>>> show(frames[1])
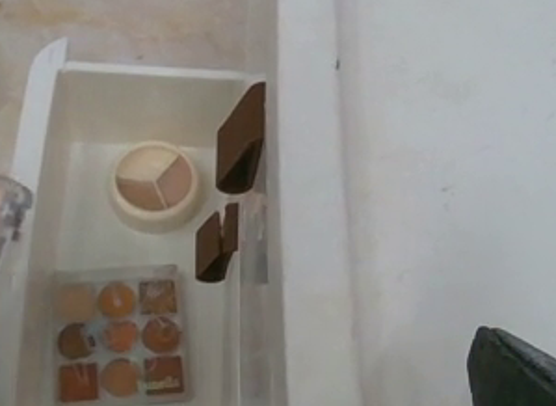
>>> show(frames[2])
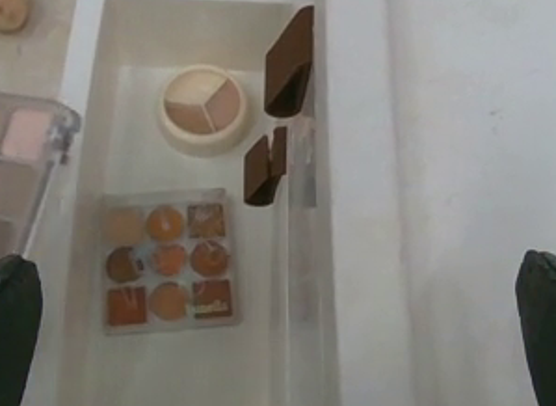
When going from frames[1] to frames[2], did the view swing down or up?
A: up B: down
B

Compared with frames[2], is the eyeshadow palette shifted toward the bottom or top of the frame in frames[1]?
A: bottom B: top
A

